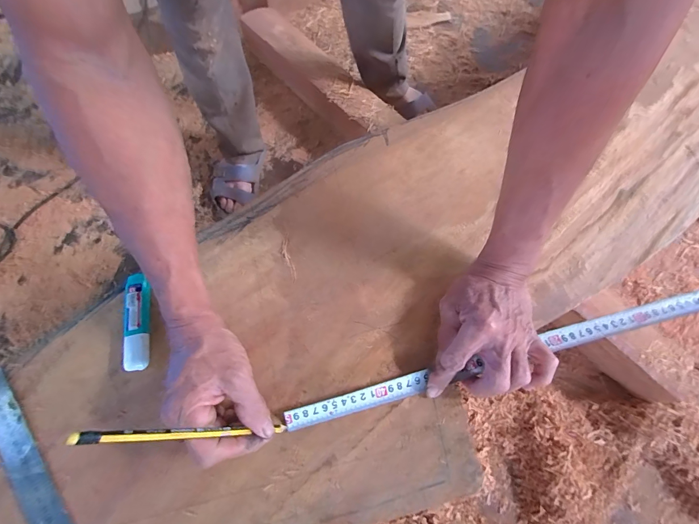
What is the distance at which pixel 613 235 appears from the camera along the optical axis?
0.427m

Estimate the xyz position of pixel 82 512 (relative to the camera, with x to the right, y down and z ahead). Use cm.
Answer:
(-24.8, 23.3, 31.3)

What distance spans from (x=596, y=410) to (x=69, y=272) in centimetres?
116.1

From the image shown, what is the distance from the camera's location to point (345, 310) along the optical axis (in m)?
0.381

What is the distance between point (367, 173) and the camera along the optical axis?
0.452 metres

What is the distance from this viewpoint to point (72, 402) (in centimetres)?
35.3

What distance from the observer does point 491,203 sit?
0.437 m

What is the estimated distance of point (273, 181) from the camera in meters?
0.878

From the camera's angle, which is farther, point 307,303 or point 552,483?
point 552,483

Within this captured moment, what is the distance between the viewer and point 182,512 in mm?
314

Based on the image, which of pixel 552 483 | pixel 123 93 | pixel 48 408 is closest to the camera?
pixel 123 93

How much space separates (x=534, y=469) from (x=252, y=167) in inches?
34.40

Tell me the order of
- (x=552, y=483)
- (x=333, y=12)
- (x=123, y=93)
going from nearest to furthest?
(x=123, y=93)
(x=552, y=483)
(x=333, y=12)

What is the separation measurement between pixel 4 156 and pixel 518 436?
1.386m

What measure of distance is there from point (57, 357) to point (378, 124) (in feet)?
2.387

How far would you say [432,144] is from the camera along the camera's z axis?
0.475 meters

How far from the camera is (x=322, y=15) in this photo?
3.636 feet

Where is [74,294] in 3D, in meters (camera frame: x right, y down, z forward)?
(-0.614, 0.073, 0.754)

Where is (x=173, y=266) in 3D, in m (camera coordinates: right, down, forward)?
(-0.157, 0.004, 0.301)

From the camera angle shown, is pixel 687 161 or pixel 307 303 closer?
pixel 307 303

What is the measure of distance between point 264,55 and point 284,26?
0.318 ft

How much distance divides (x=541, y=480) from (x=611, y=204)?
1.634ft

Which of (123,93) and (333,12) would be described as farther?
(333,12)
